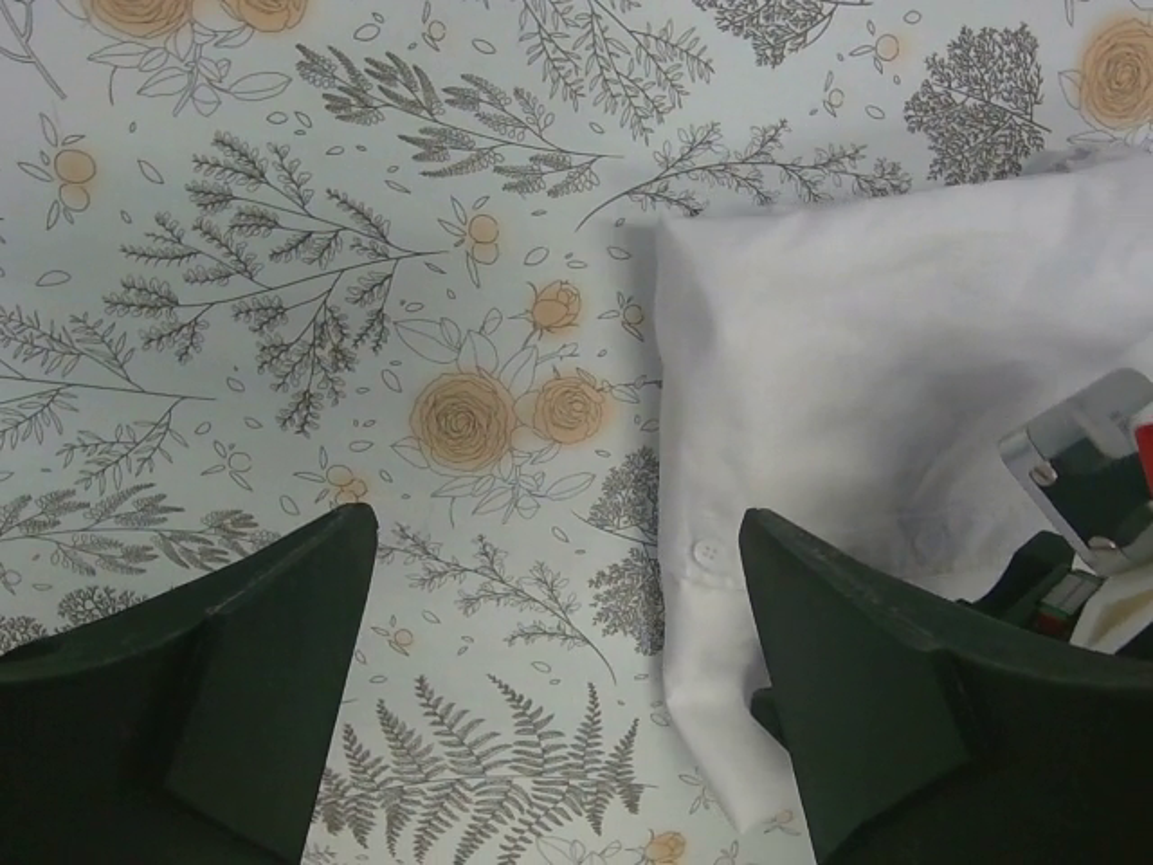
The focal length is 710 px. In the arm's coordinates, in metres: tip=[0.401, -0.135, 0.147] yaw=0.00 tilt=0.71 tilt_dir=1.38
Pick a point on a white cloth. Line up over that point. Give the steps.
White cloth: pixel (854, 350)
Going straight down, the gripper lands at: (509, 427)
Gap right in the image ≈ 0.123 m
Gap up in the image ≈ 0.030 m
Image right, in the arm's axes = (cos(yaw), sin(yaw)) = (cos(0.00), sin(0.00)) = (1.000, 0.000)
Image up, in the arm's axes = (-sin(yaw), cos(yaw)) = (0.000, 1.000)
Move = gap right × image right + gap up × image up = 0.123 × (1.000, 0.000) + 0.030 × (0.000, 1.000) = (0.123, 0.030) m
New position = tip + move = (0.401, -0.135) + (0.123, 0.030) = (0.524, -0.105) m
Distance to move = √(0.123² + 0.030²) = 0.127 m
Lined up to begin with (within 0.02 m)? 0.127 ≥ 0.02, so no
